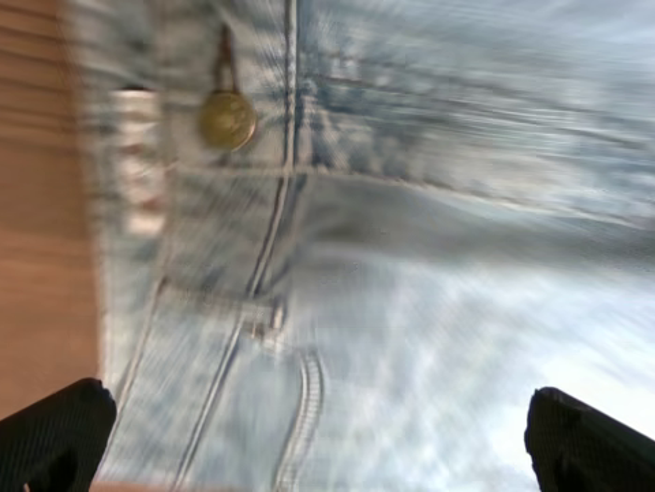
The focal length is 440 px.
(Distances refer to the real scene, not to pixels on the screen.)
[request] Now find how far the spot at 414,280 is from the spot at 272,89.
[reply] approx. 9.5cm
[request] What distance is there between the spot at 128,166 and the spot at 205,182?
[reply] approx. 2.7cm
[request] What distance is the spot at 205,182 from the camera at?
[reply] approx. 16.0cm
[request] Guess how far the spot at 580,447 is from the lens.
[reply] approx. 7.8cm
